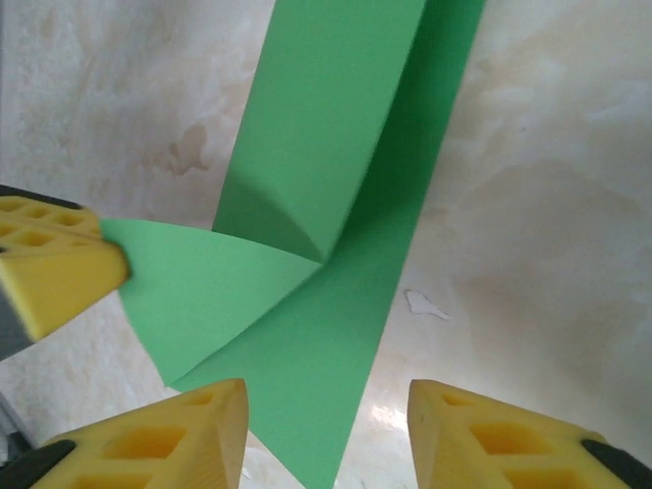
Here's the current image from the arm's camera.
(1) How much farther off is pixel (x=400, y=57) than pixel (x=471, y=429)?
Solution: Approx. 0.044 meters
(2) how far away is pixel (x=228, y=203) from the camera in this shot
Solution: Approx. 0.185 meters
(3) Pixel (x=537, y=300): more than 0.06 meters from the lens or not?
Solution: Yep
